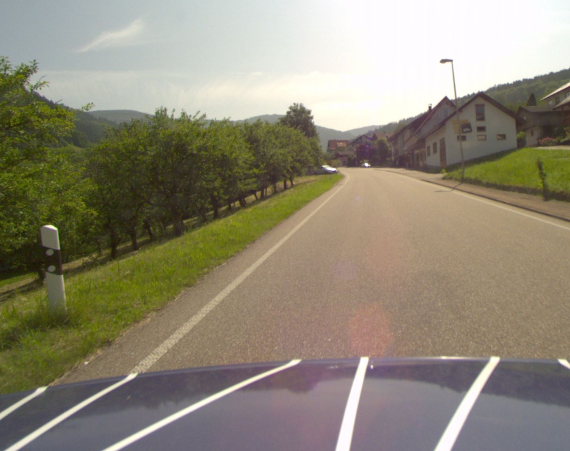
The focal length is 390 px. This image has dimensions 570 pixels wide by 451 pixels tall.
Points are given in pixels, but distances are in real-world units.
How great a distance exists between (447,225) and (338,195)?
10557 millimetres

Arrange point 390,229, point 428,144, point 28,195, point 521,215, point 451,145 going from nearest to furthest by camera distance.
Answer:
point 28,195 → point 390,229 → point 521,215 → point 451,145 → point 428,144

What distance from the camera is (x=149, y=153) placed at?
15101 mm

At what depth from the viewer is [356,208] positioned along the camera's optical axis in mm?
14041

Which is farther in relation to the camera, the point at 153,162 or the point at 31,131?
the point at 153,162

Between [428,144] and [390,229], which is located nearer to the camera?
[390,229]

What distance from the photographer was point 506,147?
41.0 metres

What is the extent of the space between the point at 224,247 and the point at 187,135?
9.13 m

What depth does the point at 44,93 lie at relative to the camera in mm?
7774

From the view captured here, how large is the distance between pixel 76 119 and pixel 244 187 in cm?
1436

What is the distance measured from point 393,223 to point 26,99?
8.16 m

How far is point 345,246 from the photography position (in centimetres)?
795

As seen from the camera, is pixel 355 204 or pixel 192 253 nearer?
pixel 192 253

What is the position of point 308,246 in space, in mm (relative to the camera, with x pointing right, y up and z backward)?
(579, -424, -8191)

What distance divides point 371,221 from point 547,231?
457 cm

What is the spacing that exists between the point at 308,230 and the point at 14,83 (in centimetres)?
646

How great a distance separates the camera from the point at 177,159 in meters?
14.6

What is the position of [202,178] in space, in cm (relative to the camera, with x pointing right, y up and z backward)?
(-349, 218, -1859)

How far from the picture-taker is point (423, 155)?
204 feet

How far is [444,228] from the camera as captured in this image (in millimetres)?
9035

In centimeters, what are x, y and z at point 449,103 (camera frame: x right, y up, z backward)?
(3008, 2171, -6355)

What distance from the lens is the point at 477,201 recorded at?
14.3 m

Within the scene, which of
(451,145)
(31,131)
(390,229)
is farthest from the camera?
(451,145)
